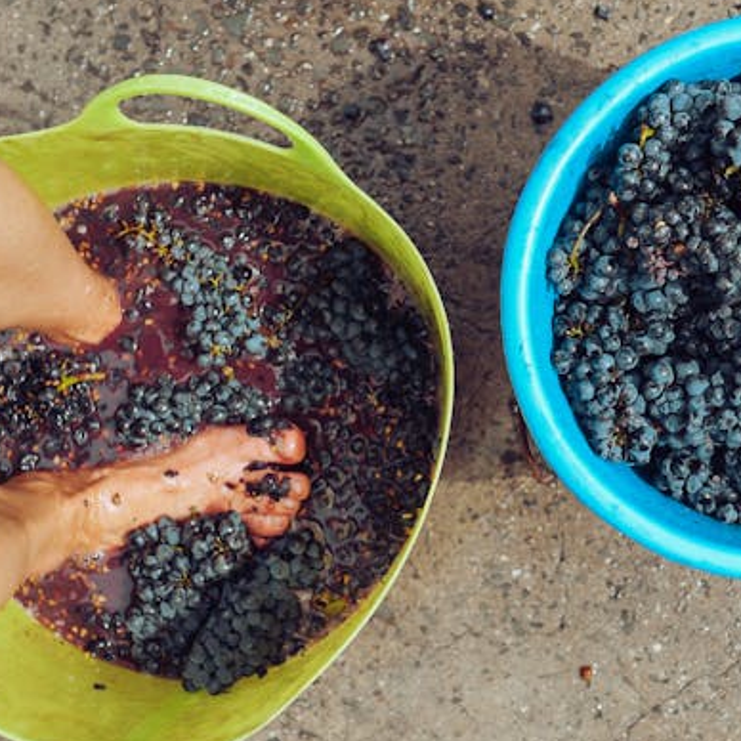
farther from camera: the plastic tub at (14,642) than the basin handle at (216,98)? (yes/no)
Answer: yes
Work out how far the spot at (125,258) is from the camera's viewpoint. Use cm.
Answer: 111.6
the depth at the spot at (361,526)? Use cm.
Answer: 110.3
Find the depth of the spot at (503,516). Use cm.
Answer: 113.2
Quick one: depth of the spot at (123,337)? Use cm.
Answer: 111.2
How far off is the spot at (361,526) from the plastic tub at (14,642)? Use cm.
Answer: 25.0
